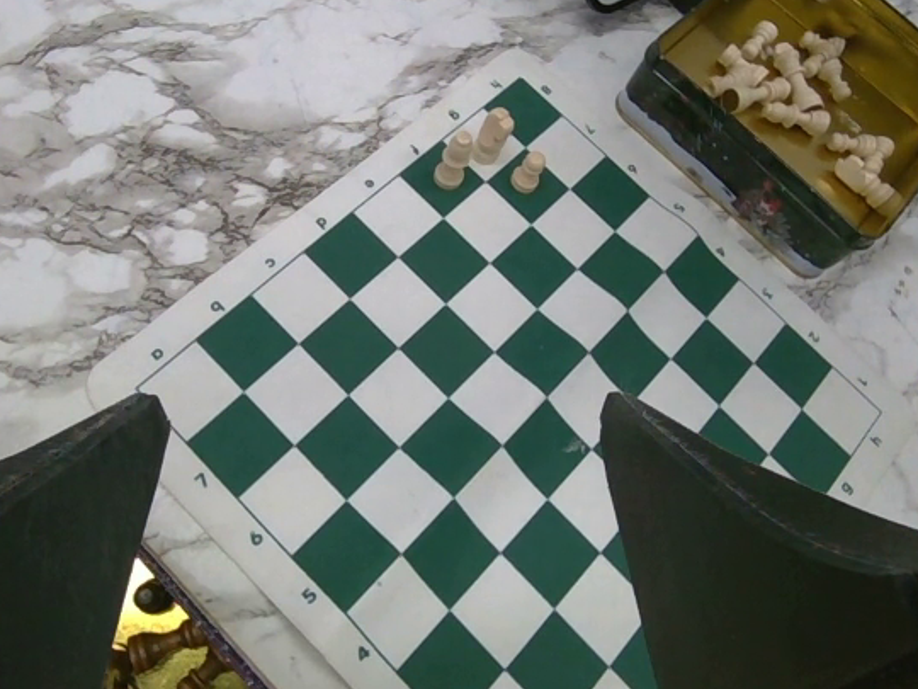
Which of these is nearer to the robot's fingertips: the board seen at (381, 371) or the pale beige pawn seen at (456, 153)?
The board
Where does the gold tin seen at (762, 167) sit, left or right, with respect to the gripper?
Right
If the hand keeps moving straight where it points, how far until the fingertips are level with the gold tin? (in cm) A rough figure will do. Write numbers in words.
Twenty-five centimetres
